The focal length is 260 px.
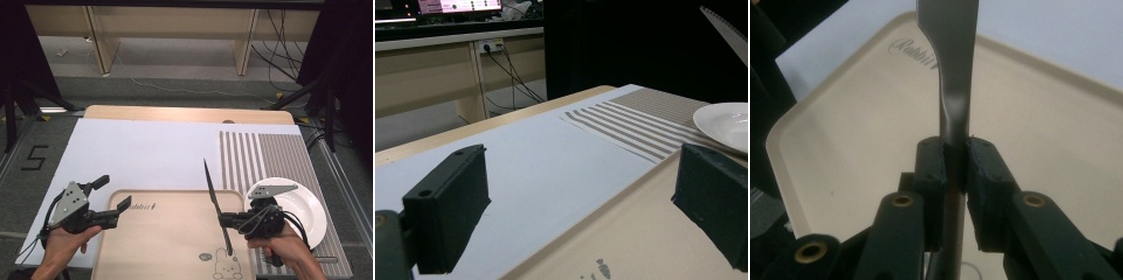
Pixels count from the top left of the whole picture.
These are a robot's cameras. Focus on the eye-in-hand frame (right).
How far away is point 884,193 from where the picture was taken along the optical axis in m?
0.238

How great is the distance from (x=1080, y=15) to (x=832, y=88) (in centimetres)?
30.0

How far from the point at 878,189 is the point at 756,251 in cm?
17.5

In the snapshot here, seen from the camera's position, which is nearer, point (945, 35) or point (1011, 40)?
point (945, 35)

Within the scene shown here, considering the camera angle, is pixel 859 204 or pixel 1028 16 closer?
pixel 859 204

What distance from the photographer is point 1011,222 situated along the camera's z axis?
7.0 cm

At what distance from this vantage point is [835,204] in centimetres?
25.4

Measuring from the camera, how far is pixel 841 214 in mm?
245

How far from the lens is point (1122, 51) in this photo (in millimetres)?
223

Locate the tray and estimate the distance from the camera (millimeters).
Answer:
(1061, 153), 195 millimeters

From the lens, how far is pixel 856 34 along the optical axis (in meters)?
0.405

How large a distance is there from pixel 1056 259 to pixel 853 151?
0.255 metres

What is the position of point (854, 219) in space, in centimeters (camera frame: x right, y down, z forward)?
(-7.4, 7.3, 23.7)

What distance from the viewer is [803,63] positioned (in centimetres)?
42.3

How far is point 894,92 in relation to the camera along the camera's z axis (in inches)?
11.78

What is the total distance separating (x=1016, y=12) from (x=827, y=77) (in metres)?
0.250

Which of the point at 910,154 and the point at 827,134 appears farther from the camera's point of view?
the point at 827,134

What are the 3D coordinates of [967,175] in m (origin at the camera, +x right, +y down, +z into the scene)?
(0.011, 0.013, 0.094)
